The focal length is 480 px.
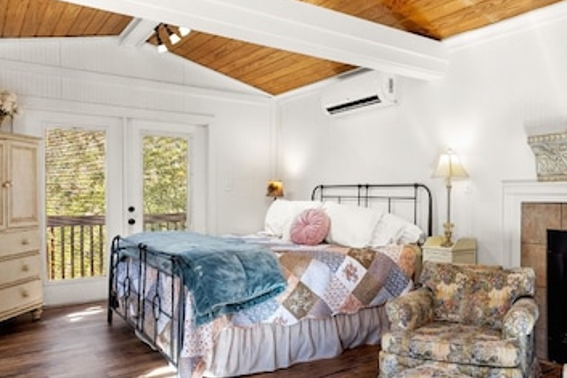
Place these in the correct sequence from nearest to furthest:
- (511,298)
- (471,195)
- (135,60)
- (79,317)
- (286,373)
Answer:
(511,298) → (286,373) → (471,195) → (79,317) → (135,60)

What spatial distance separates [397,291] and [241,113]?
3.60m

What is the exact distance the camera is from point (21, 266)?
485cm

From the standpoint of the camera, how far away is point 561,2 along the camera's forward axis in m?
3.11

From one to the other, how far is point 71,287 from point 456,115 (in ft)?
14.5

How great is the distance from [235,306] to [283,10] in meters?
1.87

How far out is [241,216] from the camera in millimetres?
6557

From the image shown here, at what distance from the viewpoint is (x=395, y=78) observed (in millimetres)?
4617

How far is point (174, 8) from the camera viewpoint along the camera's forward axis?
9.25 ft

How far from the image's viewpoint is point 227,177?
6.46 meters

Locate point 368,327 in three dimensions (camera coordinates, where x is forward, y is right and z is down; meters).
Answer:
(3.81, 0.70, 1.12)

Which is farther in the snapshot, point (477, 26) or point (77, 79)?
point (77, 79)

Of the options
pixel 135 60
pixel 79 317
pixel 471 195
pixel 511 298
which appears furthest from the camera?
pixel 135 60

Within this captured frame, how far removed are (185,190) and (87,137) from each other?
4.00 feet

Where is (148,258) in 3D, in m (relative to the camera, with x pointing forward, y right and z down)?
(3.82, -0.97, 0.52)

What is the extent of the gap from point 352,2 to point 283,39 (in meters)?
1.06

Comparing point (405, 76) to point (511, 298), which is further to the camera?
point (405, 76)

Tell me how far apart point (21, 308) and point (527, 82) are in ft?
15.5

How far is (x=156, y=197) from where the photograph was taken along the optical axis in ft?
20.1

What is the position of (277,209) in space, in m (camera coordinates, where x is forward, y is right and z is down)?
(5.63, -0.04, 0.24)

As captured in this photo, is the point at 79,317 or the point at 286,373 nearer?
the point at 286,373

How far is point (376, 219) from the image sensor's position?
4322 millimetres

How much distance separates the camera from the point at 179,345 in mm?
3098
